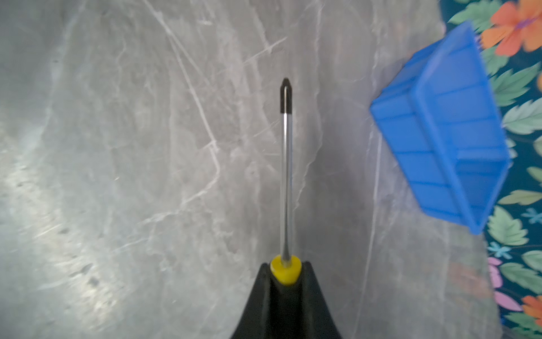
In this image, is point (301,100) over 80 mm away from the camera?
yes
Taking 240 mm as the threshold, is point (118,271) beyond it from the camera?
no
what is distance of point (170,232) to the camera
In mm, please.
139 mm
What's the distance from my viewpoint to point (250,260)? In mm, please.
166 mm
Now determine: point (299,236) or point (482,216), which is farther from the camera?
point (482,216)
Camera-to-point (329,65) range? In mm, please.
202 mm
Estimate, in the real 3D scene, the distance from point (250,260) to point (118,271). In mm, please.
91 mm
